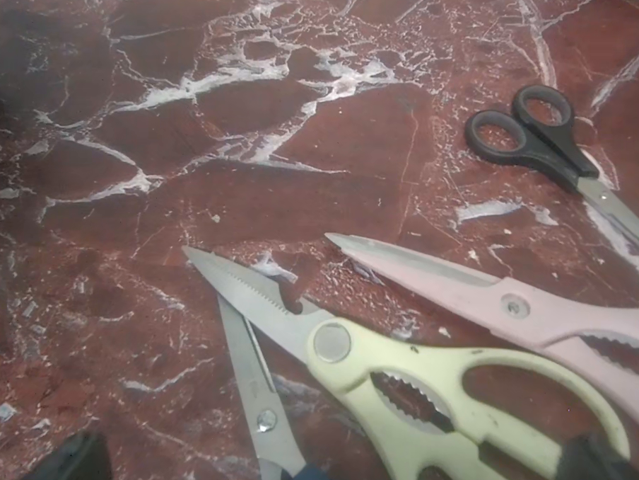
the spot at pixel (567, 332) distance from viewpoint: 20 centimeters
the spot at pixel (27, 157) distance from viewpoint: 28 centimeters
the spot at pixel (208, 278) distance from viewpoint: 22 centimeters
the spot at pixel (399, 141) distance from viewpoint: 27 centimeters
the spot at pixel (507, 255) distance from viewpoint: 23 centimeters
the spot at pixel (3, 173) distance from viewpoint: 27 centimeters
